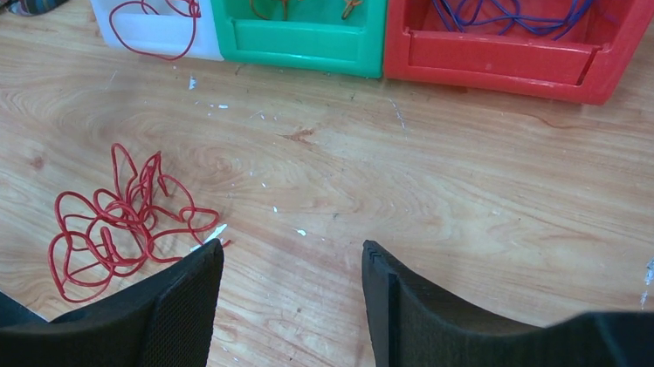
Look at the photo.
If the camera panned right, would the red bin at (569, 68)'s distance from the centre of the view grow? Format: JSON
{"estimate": "no"}
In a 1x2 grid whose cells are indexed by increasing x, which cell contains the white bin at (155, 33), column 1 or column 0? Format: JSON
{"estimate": "column 0"}
